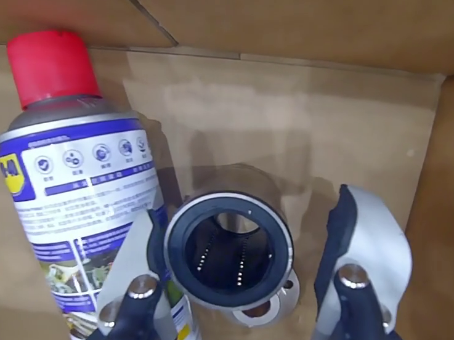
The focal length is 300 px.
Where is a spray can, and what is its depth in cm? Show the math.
Position in the image: (76, 166)
Edges: (14, 204), (150, 151)
Size in the image = √((150 - 14)² + (204 - 151)²) = 146 px
True size ≈ 5.9 cm
Distance = focal length × true size / size in the image = 300 × 5.9 / 146 = 12.1 cm
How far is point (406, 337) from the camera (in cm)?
16.9
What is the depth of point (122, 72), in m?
0.158
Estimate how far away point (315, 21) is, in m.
0.100
